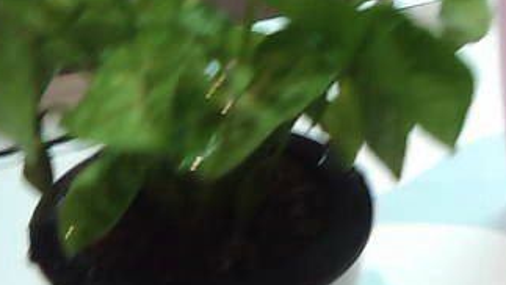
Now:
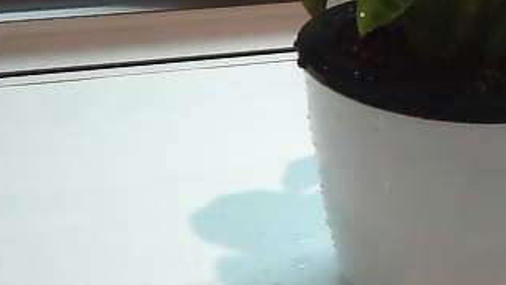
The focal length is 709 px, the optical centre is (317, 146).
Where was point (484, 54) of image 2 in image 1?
[233, 213]
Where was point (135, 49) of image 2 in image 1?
out of view
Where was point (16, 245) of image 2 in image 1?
out of view
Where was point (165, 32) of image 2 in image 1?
out of view
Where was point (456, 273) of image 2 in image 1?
out of view
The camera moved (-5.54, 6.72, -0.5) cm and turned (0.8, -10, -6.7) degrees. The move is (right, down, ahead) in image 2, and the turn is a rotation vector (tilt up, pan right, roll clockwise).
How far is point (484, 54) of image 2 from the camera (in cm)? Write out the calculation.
Match in image 1: (233, 213)
Lens distortion: small
Corrected for the turn = (233, 213) rotated by (-0.8, 10, 6.7) degrees = (349, 220)
Disparity in y = 220 - 54 = 166 px
Pixels from centre = 220 - 146 = 74 px
Depth = (focal length * move down - pixels from centre * move ahead) / disparity = (709 * 6.72 - 74 * (-0.5)) / 166 = (4764.48 - (-37)) / 166 = 4801.48 / 166 = 28.9 cm
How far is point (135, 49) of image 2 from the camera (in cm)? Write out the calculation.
Match in image 1: out of view, so can't triangulate
Depth by eye: about 62.4 cm
